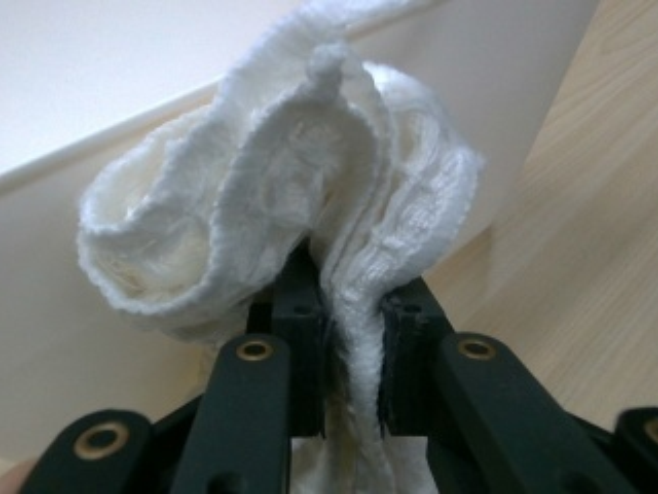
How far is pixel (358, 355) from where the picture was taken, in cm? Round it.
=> ~8 cm.
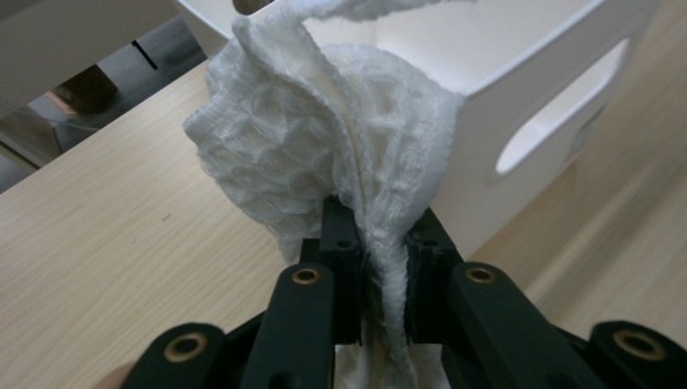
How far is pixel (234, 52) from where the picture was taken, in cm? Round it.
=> ~10 cm.
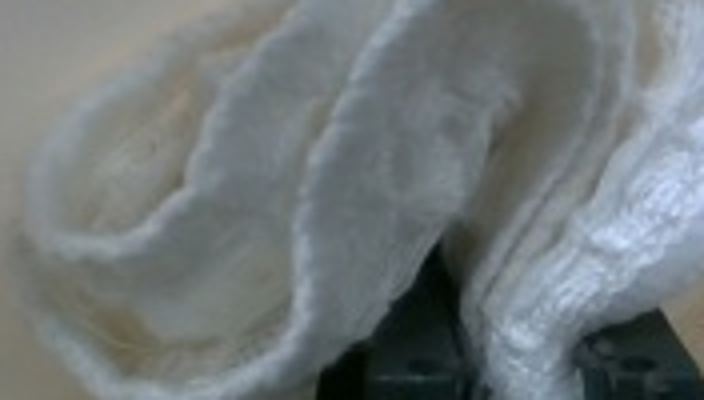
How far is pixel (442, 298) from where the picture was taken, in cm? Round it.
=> ~9 cm.
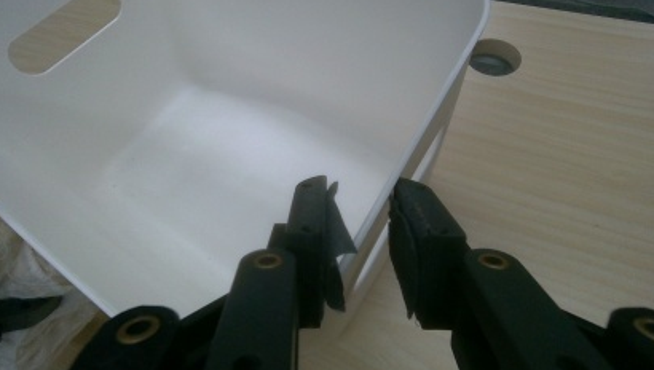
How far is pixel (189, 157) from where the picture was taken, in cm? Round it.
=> ~29 cm.
